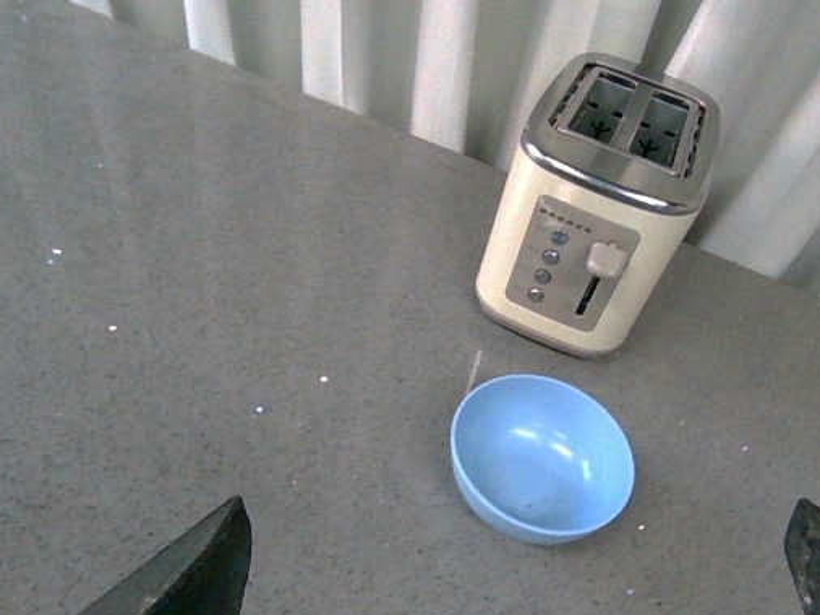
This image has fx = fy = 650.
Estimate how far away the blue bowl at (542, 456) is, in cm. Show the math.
Actual span ≈ 13.0 cm
Edge pixels: (452, 460), (632, 460)
Span in the image = 632 − 452 = 180 px
Depth = focal length × actual span / span in the image = 650 × 13.0 / 180 = 46.9 cm
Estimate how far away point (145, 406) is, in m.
0.474
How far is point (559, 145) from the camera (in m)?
0.487
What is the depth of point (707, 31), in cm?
61.8
